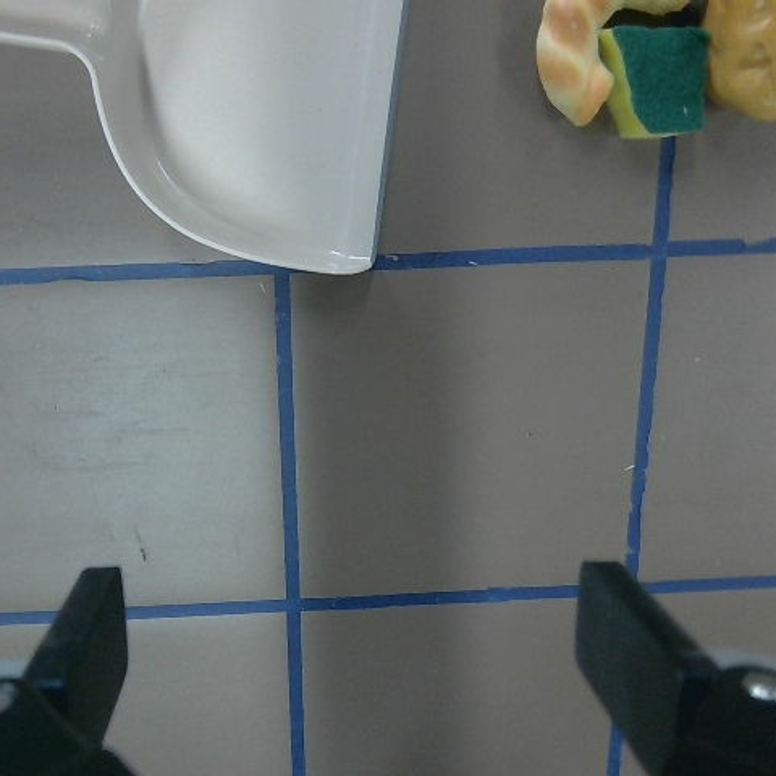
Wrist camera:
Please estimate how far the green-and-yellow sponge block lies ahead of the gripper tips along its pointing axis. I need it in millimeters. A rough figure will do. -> around 309mm
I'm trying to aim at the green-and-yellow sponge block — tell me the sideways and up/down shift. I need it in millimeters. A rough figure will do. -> right by 186mm, up by 160mm
